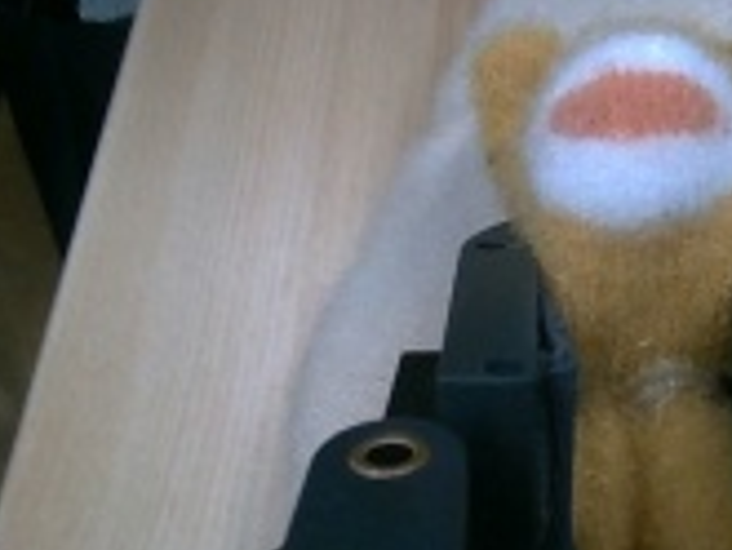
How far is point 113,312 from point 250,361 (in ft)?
0.120

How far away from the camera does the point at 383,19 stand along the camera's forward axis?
0.254m

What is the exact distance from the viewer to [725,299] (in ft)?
0.297

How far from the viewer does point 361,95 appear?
0.242 m

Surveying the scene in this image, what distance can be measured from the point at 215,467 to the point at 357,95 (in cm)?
9.6

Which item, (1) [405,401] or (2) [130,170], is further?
(2) [130,170]

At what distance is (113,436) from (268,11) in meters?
0.119

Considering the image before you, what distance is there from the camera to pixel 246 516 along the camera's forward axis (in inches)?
7.73

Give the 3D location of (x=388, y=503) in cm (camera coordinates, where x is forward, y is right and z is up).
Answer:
(6.6, 0.2, -1.5)

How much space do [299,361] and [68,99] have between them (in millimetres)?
183

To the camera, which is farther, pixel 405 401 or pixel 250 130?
pixel 250 130

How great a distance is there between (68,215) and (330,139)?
0.127 meters

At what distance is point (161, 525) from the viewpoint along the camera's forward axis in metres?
0.200

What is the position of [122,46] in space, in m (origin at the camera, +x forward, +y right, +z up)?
(0.372, -0.087, 0.084)

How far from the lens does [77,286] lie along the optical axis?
0.772 feet

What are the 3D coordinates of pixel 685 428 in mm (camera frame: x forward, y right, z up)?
(89, 31, -15)

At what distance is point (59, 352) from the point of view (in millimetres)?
227

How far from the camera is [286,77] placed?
25.2 cm

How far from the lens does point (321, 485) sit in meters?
0.068

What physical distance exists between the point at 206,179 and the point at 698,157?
163 mm
